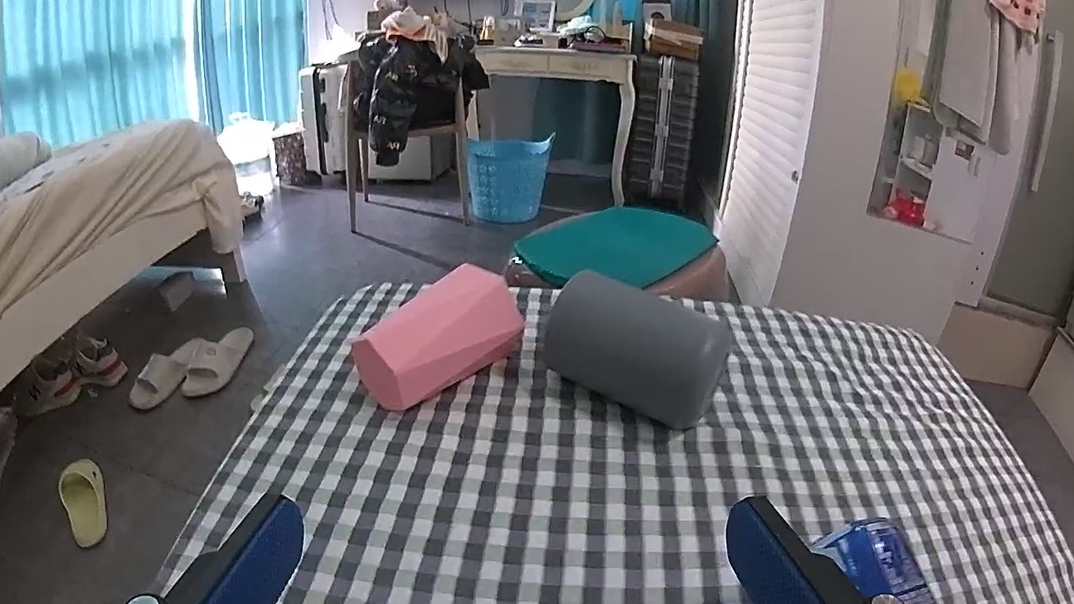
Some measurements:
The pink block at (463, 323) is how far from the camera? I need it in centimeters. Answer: roughly 31.1 cm
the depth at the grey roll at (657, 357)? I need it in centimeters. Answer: roughly 28.3 cm
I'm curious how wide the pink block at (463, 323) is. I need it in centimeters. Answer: roughly 5.8 cm
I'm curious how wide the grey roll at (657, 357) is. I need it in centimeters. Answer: roughly 6.8 cm
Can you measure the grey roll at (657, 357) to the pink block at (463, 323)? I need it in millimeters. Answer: roughly 117 mm
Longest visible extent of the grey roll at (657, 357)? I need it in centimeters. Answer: roughly 10.9 cm
